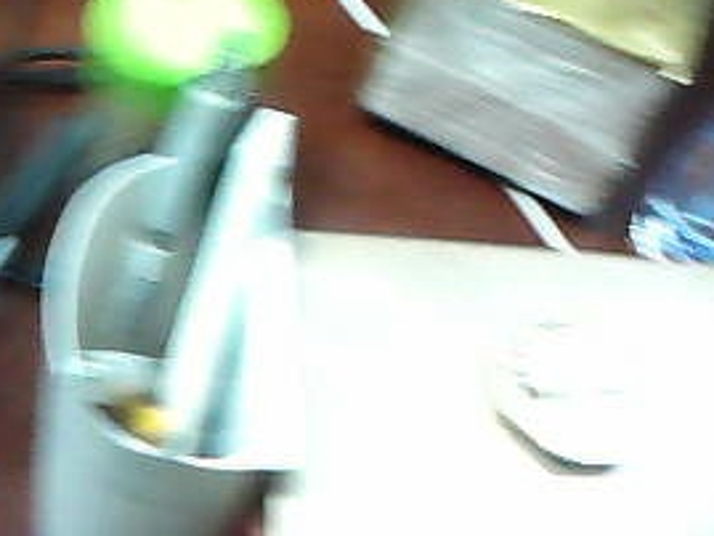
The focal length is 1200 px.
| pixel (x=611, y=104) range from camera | 42.2 cm. |
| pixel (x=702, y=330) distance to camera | 33.0 cm. |
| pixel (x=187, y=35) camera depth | 36.1 cm. |
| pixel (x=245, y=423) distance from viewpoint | 27.5 cm. |
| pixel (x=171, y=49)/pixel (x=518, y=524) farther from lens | Pixel (x=171, y=49). |
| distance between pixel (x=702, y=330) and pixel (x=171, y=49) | 17.3 cm. |
